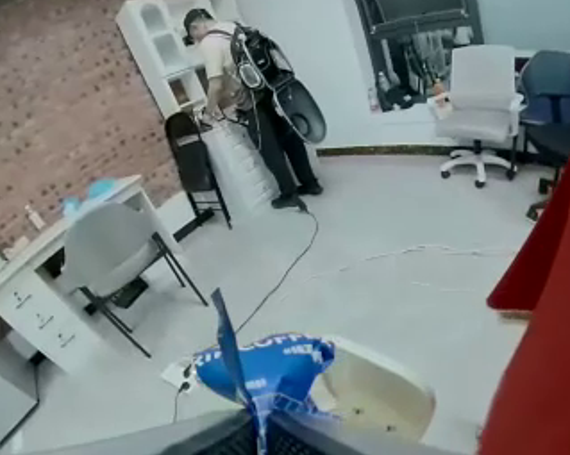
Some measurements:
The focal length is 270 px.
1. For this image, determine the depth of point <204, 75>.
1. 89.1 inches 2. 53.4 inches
1
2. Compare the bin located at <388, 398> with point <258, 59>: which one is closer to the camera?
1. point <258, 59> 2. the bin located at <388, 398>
2
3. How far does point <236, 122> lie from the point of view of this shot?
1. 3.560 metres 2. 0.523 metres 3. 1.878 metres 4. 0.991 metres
3
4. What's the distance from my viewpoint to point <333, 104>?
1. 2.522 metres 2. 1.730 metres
1
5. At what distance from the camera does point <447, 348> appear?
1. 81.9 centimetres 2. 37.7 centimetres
1
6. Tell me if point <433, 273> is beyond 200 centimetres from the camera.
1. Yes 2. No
2
